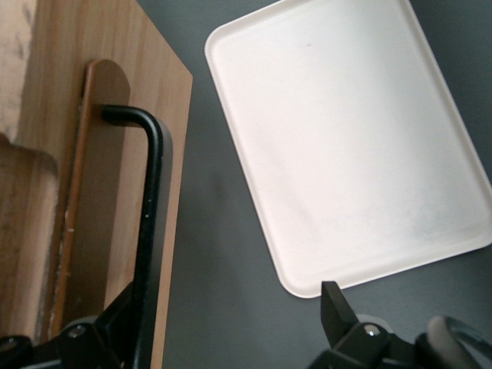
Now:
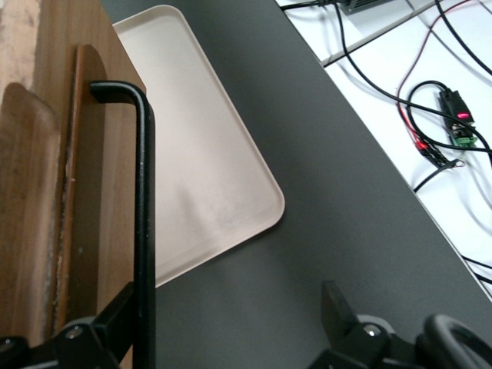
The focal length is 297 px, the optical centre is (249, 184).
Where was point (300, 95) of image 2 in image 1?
out of view
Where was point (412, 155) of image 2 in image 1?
out of view
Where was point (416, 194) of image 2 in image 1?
out of view
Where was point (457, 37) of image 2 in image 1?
out of view
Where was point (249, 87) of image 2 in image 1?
[471, 76]
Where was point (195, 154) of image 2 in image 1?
[395, 151]
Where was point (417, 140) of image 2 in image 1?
out of view
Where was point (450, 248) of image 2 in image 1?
out of view
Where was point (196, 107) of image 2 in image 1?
[401, 95]
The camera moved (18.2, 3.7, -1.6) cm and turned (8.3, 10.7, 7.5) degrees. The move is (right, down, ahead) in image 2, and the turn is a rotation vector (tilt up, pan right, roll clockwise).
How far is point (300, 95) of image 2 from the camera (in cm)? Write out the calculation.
Same point in image 1: out of view, so can't triangulate
Depth by eye ≈ 43.0 cm
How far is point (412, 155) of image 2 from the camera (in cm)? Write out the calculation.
Same point in image 1: out of view, so can't triangulate
Depth by eye ≈ 41.2 cm
